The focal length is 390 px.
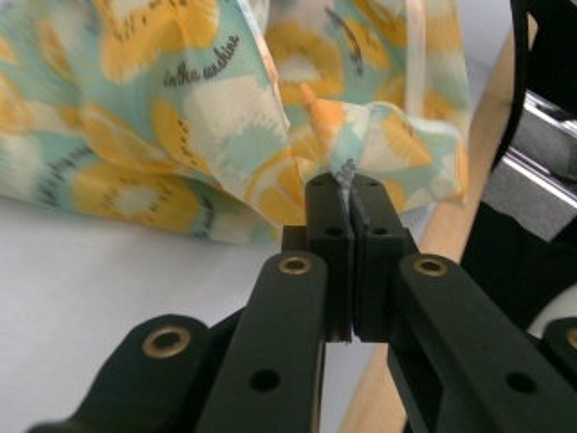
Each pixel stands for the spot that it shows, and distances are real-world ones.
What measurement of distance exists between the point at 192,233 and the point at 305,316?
12.6cm

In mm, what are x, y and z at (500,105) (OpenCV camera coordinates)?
(177, -93, 314)

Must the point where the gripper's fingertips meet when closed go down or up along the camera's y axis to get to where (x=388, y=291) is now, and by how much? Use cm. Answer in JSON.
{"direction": "down", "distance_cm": 2.0}

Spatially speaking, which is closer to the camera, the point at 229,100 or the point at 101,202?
the point at 229,100

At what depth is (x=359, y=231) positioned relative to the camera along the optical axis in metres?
0.09

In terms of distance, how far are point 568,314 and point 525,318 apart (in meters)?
0.03

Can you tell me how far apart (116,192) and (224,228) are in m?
0.05

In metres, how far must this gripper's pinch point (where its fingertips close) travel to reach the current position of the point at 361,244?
0.03

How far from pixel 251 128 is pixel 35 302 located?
0.358 ft

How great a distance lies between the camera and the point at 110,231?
17.5 centimetres

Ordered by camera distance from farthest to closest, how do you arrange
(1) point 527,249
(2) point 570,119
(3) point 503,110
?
1. (2) point 570,119
2. (1) point 527,249
3. (3) point 503,110

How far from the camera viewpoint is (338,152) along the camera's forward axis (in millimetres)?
118

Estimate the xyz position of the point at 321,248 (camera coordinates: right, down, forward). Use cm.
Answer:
(0.7, 0.7, 8.6)

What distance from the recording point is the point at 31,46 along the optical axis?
0.588 ft

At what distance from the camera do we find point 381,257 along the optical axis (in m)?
0.08

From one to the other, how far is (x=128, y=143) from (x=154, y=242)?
45 mm

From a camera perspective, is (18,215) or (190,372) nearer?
(190,372)

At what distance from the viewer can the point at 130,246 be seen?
0.17m

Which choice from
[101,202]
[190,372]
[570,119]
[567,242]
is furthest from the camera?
[570,119]

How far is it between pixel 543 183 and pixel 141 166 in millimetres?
1495

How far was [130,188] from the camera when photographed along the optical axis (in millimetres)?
169

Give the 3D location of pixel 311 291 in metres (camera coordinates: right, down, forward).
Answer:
(0.004, 0.013, 0.069)

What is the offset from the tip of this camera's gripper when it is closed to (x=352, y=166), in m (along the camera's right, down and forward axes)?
(0.008, -0.011, 0.012)

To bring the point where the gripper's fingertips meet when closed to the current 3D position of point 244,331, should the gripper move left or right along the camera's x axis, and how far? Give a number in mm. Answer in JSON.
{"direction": "left", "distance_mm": 18}

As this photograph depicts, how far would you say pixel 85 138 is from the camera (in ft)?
0.56

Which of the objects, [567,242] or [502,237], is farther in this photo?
[567,242]

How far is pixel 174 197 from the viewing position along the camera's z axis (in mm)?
173
